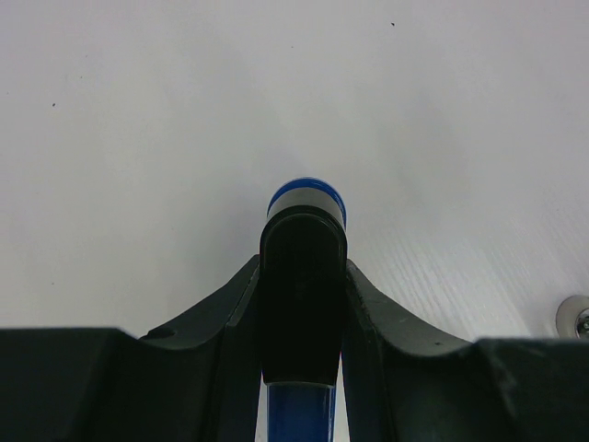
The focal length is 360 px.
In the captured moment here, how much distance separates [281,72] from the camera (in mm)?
257

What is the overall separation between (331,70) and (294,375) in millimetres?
216

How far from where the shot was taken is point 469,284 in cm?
23.4

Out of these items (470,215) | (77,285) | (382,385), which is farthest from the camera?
(470,215)

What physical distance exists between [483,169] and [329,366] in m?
0.199

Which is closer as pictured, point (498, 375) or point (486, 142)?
point (498, 375)

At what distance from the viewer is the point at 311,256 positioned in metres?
0.105

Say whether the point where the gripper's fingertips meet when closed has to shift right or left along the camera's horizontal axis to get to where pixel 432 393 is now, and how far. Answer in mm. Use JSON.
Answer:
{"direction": "right", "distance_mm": 17}

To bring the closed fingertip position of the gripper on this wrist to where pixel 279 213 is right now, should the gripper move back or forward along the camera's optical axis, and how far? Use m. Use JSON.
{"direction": "back", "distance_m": 0.043}

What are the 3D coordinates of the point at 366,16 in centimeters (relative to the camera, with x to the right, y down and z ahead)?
(5.1, -15.5, 27.0)

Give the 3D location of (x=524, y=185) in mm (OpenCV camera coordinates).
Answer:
(157, -25, 249)

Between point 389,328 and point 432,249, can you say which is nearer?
point 389,328

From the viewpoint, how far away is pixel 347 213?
239 mm

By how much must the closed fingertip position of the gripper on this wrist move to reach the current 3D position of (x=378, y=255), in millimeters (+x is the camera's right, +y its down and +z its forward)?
(51, 3, 86)

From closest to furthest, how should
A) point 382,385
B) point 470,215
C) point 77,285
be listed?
point 382,385 < point 77,285 < point 470,215

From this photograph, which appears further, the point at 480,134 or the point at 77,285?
the point at 480,134

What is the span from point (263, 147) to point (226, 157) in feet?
0.085

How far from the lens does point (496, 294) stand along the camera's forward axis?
234mm

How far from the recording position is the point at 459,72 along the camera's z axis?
0.264 m

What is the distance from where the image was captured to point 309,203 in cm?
10.9

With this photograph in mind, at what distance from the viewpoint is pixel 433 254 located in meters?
0.237

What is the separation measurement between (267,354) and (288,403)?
2.0cm

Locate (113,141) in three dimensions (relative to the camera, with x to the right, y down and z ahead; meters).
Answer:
(-0.126, -0.054, 0.242)

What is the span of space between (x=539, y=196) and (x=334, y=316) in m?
0.214

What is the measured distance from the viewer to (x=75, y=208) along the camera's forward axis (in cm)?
23.2

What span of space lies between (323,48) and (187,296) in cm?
19.9

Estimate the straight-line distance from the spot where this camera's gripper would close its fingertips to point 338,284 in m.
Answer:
0.042
